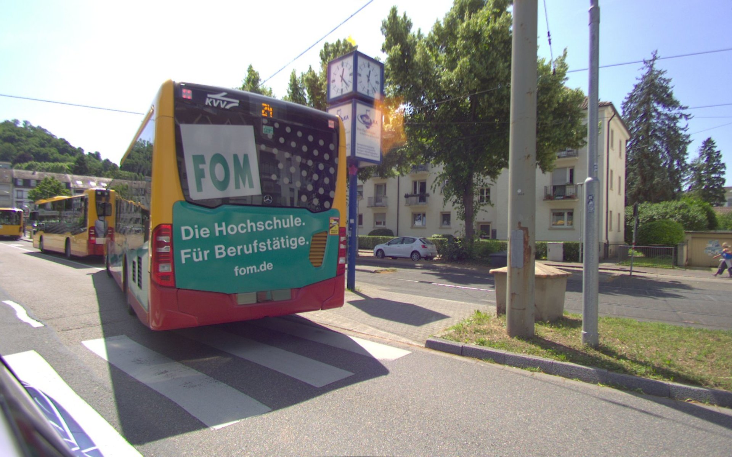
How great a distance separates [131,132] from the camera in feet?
18.8

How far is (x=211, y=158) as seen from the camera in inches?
169

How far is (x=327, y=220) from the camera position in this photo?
516 centimetres

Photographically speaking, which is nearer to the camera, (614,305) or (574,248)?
(614,305)

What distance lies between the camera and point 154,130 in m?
4.04

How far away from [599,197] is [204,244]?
4536 millimetres

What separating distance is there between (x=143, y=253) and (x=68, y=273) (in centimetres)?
1010

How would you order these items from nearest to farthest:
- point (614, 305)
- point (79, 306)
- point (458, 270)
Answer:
point (79, 306)
point (614, 305)
point (458, 270)

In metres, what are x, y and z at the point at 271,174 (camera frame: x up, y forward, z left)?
(0.63, 4.68, 1.09)

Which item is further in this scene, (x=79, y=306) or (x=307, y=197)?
(x=79, y=306)

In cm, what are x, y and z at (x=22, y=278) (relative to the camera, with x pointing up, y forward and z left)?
(-142, 1084, 963)

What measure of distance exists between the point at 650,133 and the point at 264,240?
46.7 metres

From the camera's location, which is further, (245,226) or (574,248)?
(574,248)

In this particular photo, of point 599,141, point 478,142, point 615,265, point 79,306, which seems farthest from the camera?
point 615,265

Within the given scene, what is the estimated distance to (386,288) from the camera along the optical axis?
10539 millimetres

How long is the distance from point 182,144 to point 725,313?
36.4ft

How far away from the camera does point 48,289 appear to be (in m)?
8.95

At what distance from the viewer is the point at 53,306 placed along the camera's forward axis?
23.0 ft

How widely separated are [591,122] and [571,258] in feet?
70.2

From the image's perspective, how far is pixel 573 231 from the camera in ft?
86.9

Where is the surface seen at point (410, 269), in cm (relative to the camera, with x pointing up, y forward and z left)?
(-181, 1654, -217)

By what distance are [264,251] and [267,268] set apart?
0.20 meters

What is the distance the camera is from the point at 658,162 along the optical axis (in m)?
37.0
